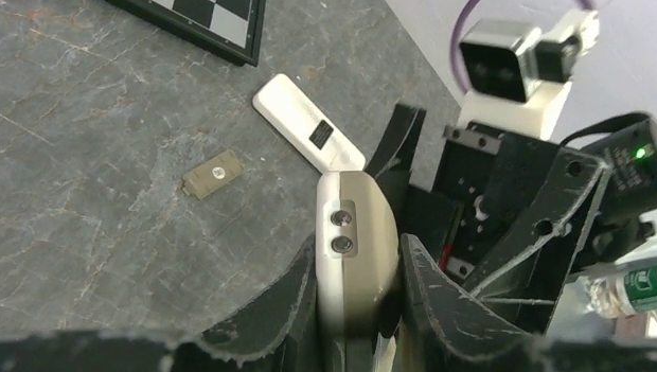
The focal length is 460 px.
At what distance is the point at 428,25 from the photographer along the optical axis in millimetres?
720

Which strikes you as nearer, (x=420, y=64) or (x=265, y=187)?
(x=265, y=187)

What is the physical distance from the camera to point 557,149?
0.754 feet

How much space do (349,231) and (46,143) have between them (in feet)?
0.974

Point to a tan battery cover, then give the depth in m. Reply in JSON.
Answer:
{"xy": [215, 173], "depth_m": 0.403}

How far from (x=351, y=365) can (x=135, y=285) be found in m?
0.261

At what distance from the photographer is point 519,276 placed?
0.221 metres

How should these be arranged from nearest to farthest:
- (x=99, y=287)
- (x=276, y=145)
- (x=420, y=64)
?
(x=99, y=287) → (x=276, y=145) → (x=420, y=64)

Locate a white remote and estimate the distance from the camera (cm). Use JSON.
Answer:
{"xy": [307, 135], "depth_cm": 46.6}

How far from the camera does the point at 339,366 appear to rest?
0.112 metres

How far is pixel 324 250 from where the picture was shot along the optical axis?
111 mm

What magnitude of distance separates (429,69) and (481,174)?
47.9 cm

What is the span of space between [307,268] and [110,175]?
28.5 cm

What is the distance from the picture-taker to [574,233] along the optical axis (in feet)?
0.709

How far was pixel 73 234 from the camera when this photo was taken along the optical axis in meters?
0.320

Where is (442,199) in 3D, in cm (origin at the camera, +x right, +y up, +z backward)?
(7.2, -0.9, -28.2)

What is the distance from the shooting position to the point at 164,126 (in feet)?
1.283

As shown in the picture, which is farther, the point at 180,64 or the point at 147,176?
the point at 180,64

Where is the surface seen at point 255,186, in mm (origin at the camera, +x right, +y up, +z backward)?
(-65, 0, -425)
